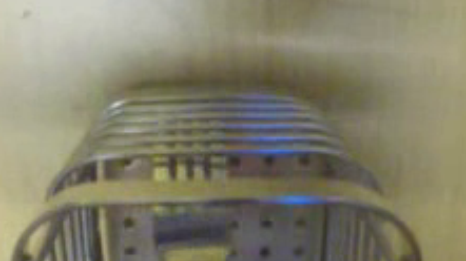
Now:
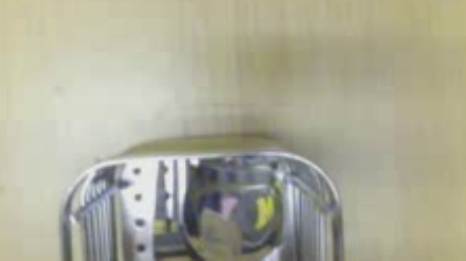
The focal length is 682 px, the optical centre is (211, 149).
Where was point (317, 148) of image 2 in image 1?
[355, 97]
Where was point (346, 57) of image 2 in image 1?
out of view
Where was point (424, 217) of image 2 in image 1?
out of view
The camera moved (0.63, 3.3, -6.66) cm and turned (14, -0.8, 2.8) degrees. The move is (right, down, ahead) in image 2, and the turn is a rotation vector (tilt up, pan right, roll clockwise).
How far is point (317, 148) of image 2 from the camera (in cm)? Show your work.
In image 1: (355, 97)
Lens distortion: too large to triangulate
Depth by eye ≈ 27.7 cm
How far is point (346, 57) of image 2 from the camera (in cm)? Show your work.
In image 1: out of view, so can't triangulate
Depth by eye ≈ 27.4 cm
